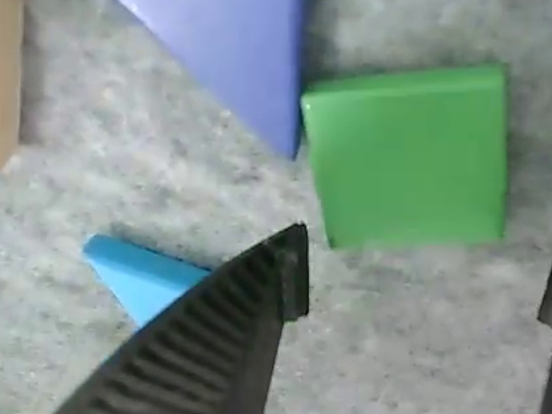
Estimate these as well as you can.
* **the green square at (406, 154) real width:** 3 centimetres
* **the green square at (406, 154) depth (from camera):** 10 centimetres
